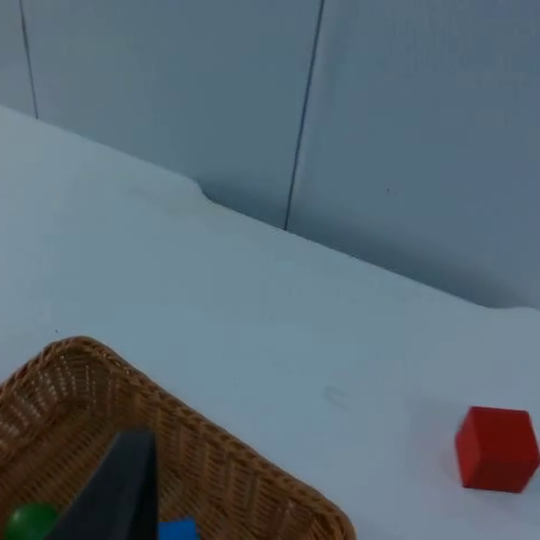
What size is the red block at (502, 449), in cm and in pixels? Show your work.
Real size: about 6.6 cm
Edge pixels: (456, 445), (539, 453)
Size in pixels = sqrt((539 - 456)^2 + (453 - 445)^2) = 83 px
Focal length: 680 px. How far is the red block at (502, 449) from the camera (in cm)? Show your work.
Distance = focal length * real size / size in pixels = 680 * 6.6 / 83 = 54.1 cm
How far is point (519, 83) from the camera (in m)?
0.616
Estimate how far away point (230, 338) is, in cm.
69.3
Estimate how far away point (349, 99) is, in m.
0.713
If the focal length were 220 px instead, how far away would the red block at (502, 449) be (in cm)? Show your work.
Distance = focal length * real size / size in pixels = 220 * 6.6 / 83 = 17.5 cm
